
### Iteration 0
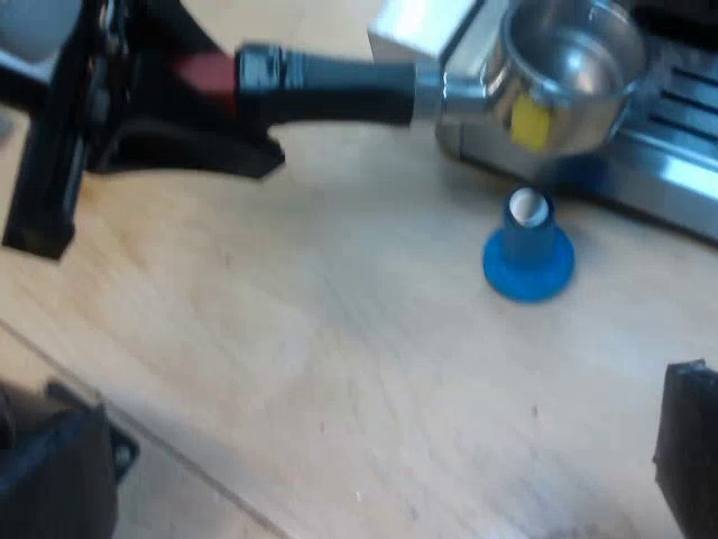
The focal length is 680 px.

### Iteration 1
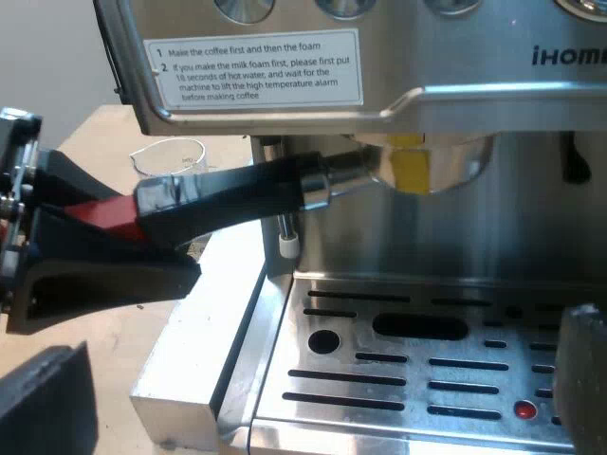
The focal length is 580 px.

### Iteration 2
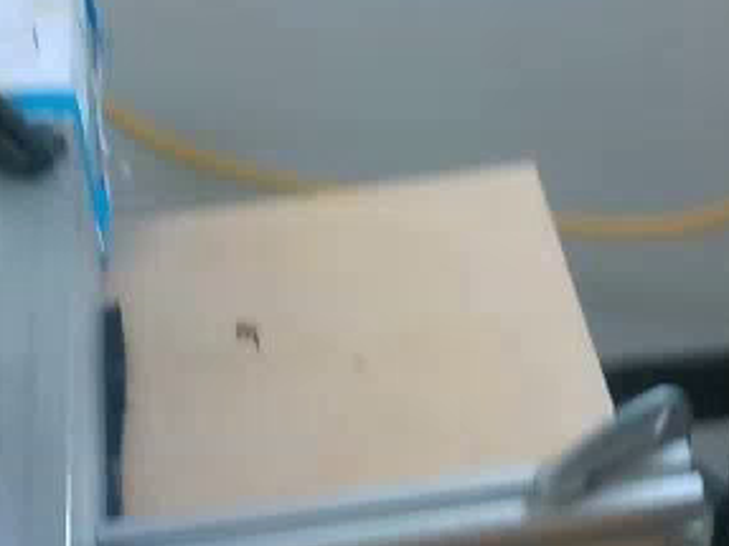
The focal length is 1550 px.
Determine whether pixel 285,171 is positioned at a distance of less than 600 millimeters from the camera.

nope

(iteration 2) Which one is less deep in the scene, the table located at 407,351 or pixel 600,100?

table located at 407,351

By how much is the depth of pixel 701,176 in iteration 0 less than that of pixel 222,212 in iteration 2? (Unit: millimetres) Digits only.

481

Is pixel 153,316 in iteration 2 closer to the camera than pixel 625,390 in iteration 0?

nope

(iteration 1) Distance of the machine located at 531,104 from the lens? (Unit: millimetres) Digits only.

181

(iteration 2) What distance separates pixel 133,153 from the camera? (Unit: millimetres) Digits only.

1349

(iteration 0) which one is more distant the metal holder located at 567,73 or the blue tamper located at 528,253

blue tamper

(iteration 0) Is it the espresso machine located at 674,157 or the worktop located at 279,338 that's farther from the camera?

worktop

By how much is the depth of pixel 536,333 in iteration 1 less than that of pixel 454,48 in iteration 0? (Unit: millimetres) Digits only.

70

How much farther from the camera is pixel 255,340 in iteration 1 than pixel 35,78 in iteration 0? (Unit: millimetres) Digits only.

123

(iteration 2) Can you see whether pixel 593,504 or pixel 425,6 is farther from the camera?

pixel 425,6

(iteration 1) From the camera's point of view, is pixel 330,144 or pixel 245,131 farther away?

pixel 330,144

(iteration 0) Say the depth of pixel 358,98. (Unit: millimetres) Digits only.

286

